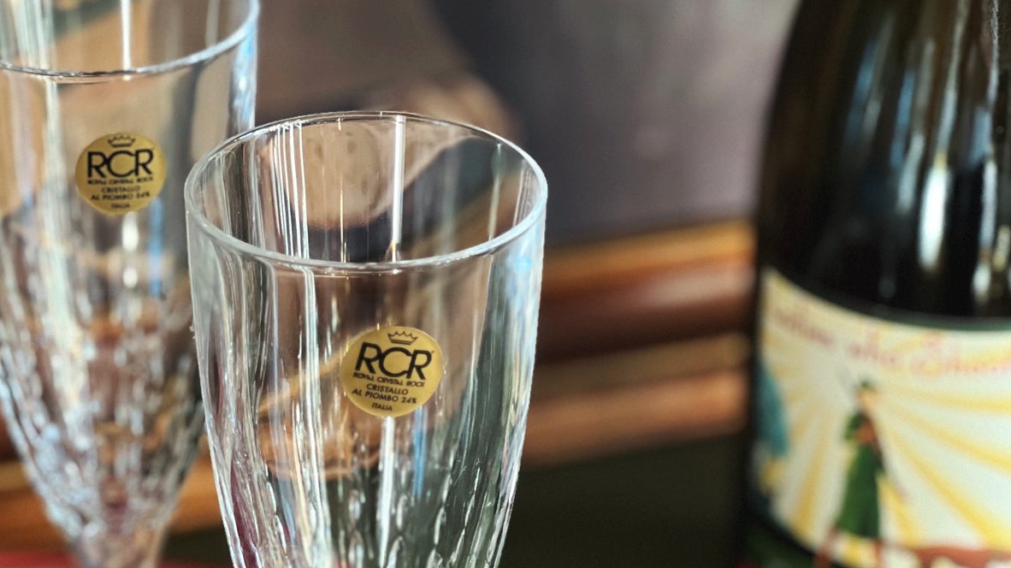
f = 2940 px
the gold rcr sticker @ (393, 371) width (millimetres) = 18
